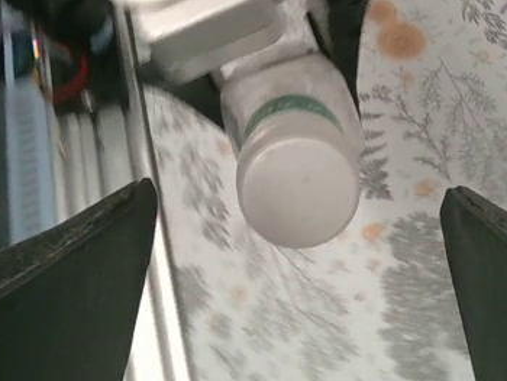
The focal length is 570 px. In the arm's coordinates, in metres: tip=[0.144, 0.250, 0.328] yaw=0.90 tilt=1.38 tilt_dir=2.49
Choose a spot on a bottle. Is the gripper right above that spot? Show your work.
Bottle: pixel (293, 126)
Spot straight below the gripper: (309, 244)
Error right in the image ≈ -0.005 m
Error up in the image ≈ 0.035 m
Image right, in the arm's axes = (cos(yaw), sin(yaw)) = (cos(0.90), sin(0.90)) = (0.622, 0.783)
Image up, in the arm's axes = (-sin(yaw), cos(yaw)) = (-0.783, 0.622)
Move = error right × image right + error up × image up = -0.005 × (0.622, 0.783) + 0.035 × (-0.783, 0.622) = (-0.031, 0.018) m
Target = tip + move = (0.144, 0.250) + (-0.031, 0.018) = (0.113, 0.268) m
Length of the move = √((-0.031)² + 0.018²) = 0.036 m
Lined up (within 0.02 m)? 0.036 ≥ 0.02, so no
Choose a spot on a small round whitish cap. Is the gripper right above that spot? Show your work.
Small round whitish cap: pixel (296, 165)
Spot straight below the gripper: (309, 244)
Error right in the image ≈ -0.003 m
Error up in the image ≈ 0.020 m
Image right, in the arm's axes = (cos(yaw), sin(yaw)) = (cos(0.90), sin(0.90)) = (0.622, 0.783)
Image up, in the arm's axes = (-sin(yaw), cos(yaw)) = (-0.783, 0.622)
Move = error right × image right + error up × image up = -0.003 × (0.622, 0.783) + 0.020 × (-0.783, 0.622) = (-0.018, 0.010) m
Target = tip + move = (0.144, 0.250) + (-0.018, 0.010) = (0.126, 0.260) m
Length of the move = √((-0.018)² + 0.010²) = 0.021 m
Lined up (within 0.02 m)? 0.021 ≥ 0.02, so no
